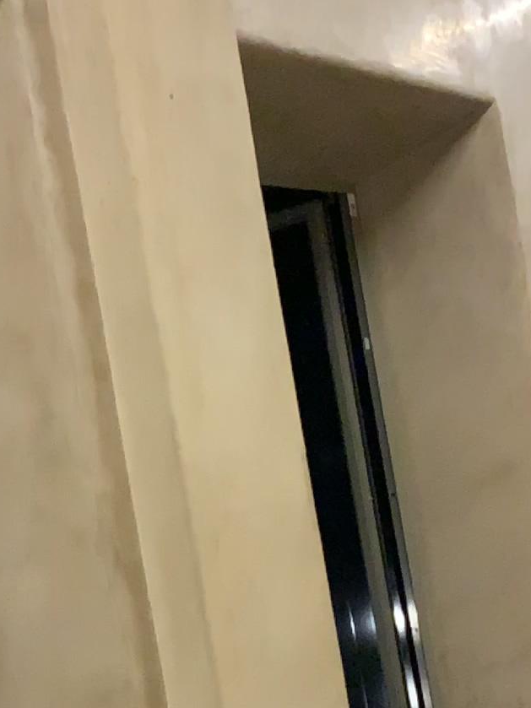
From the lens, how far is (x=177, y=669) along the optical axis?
319cm

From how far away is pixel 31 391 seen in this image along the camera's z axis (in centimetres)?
332

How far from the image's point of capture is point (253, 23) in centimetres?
416

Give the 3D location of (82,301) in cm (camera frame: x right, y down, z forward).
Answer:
(-45, -12, 329)

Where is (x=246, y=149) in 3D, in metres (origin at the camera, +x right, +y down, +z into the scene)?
(-0.05, -0.54, 3.66)

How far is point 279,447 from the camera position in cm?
355

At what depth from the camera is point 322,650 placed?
138 inches

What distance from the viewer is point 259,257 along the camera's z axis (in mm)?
3631

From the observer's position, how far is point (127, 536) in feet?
10.7

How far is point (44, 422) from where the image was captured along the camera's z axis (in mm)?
3303

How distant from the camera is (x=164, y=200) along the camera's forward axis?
11.1 ft
